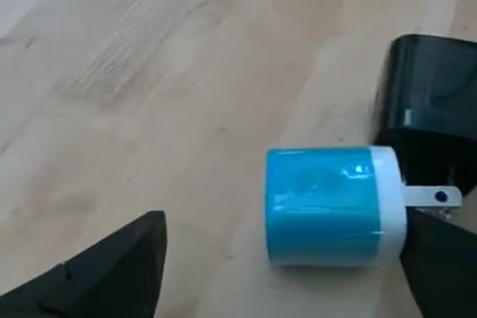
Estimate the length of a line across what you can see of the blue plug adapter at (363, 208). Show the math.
Physical span ≈ 3.1 cm
Opposite edges: (363, 148), (363, 266)
Span in the image = 266 - 148 = 118 px
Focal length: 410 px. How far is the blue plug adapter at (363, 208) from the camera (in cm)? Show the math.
Depth = focal length · physical span / span in the image = 410 · 3.1 / 118 = 10.8 cm
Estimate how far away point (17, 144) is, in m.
0.158
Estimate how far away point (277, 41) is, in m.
0.177
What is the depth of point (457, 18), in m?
0.176
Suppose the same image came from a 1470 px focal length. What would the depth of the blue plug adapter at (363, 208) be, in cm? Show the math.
Depth = focal length · physical span / span in the image = 1470 · 3.1 / 118 = 38.6 cm
